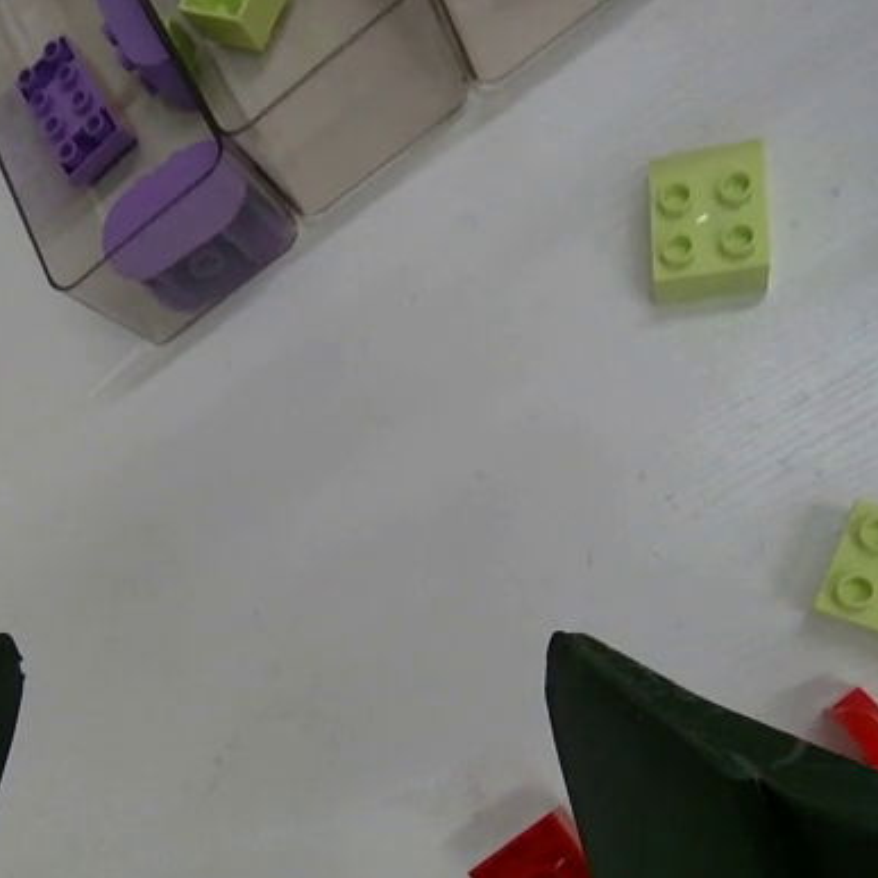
> Which direction, as seen by the camera, would carry the yellow-green brick near 708,191 away from the purple lego near 60,89 rather than toward it: left or right?
right
> Once the image is turned upside down by a half-turn rotation, is the purple lego near 60,89 on the left or right of the yellow-green brick near 708,191?
right
